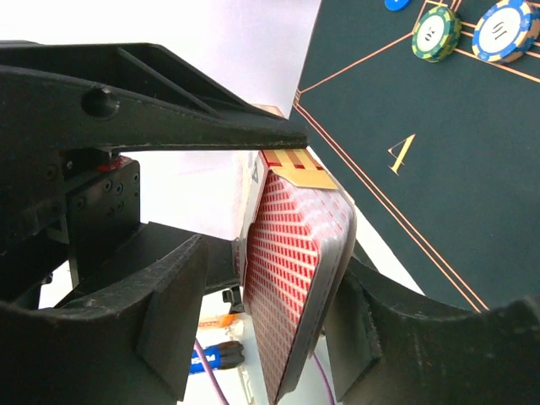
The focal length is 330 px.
Input: does the camera sit more than 26 centimeters from the spot at pixel (x=341, y=55)
A: No B: Yes
Output: B: Yes
Input: does the camera sit more than 20 centimeters from the spot at pixel (x=164, y=86)
A: No B: Yes
Output: A: No
Input: does the camera sit more than 47 centimeters from the spot at pixel (x=415, y=138)
A: No B: Yes
Output: A: No
Input: does the camera sit more than 30 centimeters from the spot at pixel (x=283, y=89)
A: No B: Yes
Output: B: Yes
